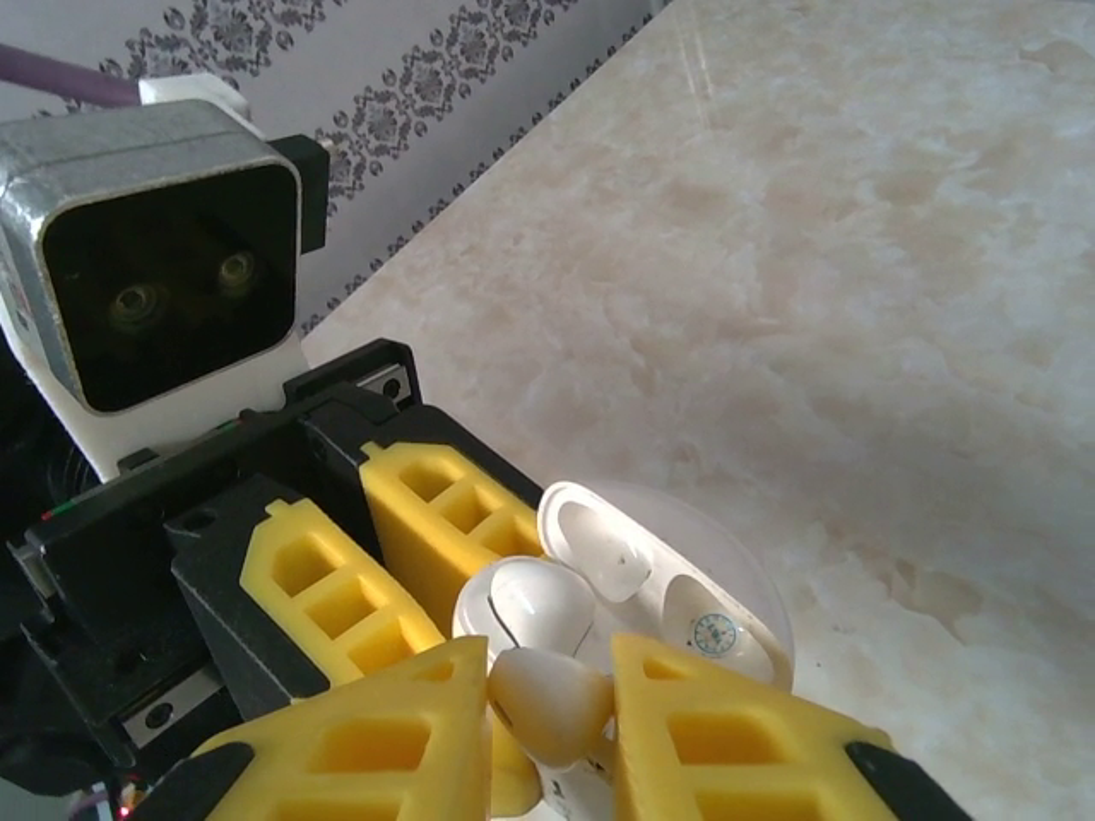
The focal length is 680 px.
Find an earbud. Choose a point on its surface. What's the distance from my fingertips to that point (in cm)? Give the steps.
Where the fingertips would meet: pixel (552, 671), depth ≈ 9.3 cm
Earbud: pixel (553, 700), depth ≈ 8.4 cm
Ahead = object depth - fingertip depth = 8.4 - 9.3 = -0.9 cm
Right of the fingertips ≈ 0.0 cm
Down from the fingertips ≈ 0.0 cm
Total distance = √(ahead² + right² + down²) = √((-0.9)² + 0.0² + 0.0²) = 0.9 cm
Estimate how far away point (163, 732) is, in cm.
14.8
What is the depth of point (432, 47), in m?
0.63
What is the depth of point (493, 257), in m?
0.58
